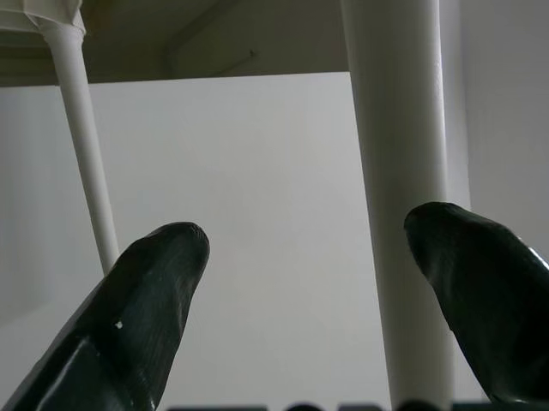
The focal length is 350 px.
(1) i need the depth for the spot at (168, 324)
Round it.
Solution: About 7 cm
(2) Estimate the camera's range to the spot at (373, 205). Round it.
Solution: About 11 cm
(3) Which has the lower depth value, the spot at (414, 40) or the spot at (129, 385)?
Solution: The spot at (129, 385)
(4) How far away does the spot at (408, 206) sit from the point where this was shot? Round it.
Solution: About 10 cm
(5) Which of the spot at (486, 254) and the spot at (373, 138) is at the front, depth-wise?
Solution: The spot at (486, 254)
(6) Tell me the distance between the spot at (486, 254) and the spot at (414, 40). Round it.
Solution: About 6 cm
